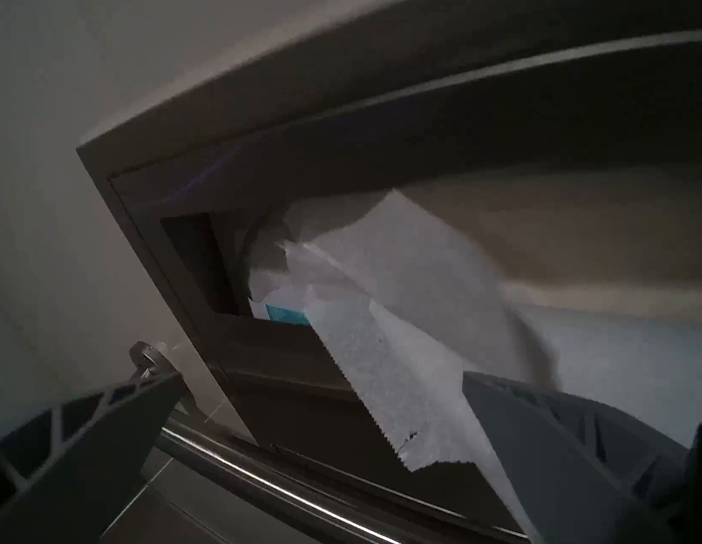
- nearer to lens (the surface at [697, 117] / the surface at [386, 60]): The surface at [697, 117].
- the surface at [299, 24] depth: 137 mm.
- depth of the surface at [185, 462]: 318 mm.
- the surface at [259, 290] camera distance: 268 mm.
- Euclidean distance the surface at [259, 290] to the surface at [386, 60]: 178 mm.
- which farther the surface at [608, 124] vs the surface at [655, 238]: The surface at [655, 238].
